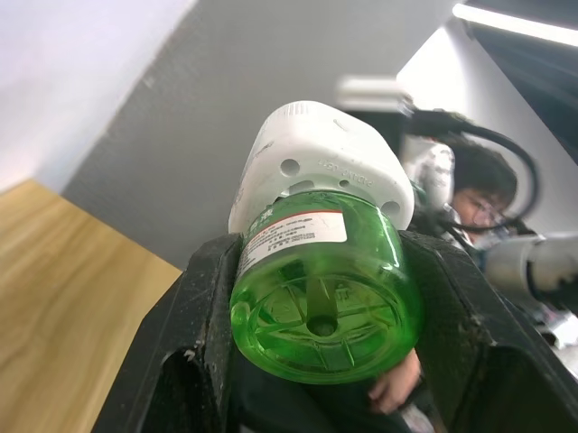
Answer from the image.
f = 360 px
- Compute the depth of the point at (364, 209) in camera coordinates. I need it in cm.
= 8.6
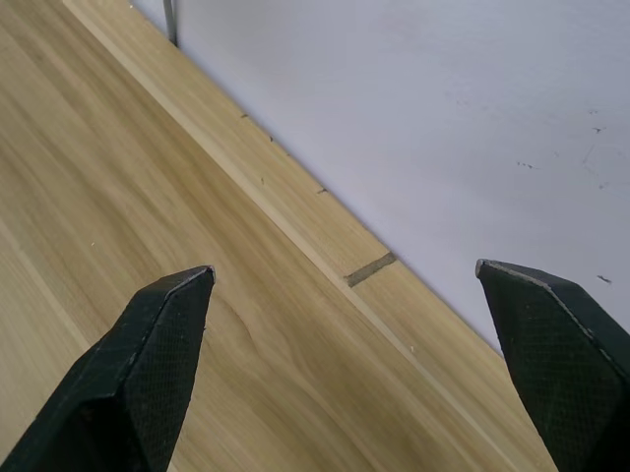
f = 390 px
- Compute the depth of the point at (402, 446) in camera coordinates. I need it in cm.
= 22.4
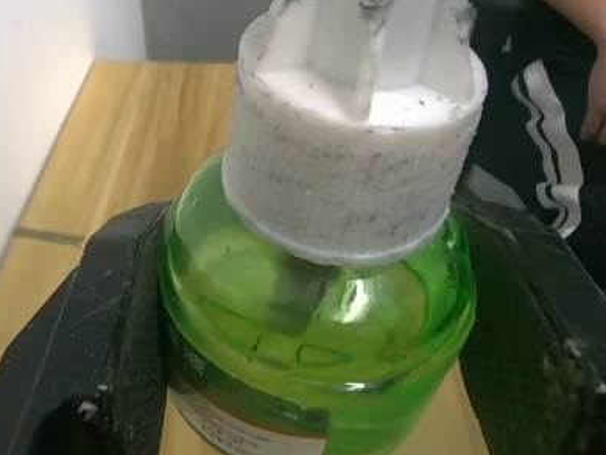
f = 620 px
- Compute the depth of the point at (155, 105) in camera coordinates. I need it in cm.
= 50.8
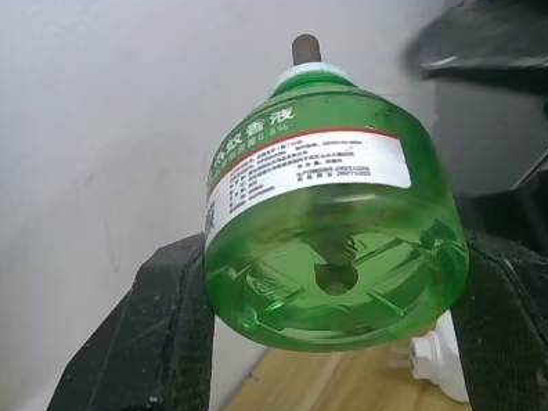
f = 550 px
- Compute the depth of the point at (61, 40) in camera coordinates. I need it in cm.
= 21.3
